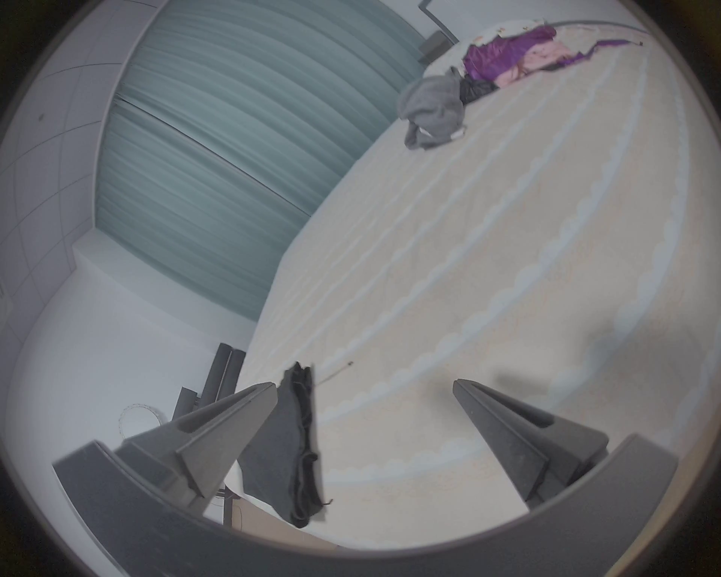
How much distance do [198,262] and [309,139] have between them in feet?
5.517

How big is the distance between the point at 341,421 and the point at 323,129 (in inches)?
64.37

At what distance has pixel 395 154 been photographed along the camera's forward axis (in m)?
0.520

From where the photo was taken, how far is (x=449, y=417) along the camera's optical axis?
12.0 cm

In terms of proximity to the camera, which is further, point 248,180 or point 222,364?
point 222,364

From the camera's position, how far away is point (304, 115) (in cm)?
106.9

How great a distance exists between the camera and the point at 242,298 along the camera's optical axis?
2.097 meters

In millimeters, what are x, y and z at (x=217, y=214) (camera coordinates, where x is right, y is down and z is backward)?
(-1287, -671, -1450)

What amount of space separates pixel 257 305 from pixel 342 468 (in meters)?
2.380

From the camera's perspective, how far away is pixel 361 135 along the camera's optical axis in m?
1.207

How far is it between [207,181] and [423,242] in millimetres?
1896

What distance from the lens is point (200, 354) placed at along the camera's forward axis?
193.6cm

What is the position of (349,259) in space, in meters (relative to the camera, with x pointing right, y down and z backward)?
(-0.020, -0.060, -0.389)

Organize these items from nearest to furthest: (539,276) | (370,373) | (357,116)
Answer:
1. (539,276)
2. (370,373)
3. (357,116)

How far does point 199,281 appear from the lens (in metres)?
1.872

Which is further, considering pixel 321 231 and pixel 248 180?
pixel 248 180

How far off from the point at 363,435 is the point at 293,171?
165.7 cm

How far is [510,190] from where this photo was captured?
0.160 meters

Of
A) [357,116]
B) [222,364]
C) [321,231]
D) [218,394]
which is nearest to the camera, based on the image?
[321,231]

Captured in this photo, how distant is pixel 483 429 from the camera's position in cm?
6.2

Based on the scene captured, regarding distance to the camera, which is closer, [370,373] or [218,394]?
[370,373]

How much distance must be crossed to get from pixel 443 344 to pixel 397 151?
594mm

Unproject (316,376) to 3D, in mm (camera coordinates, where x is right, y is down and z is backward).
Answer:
(-67, 133, -280)
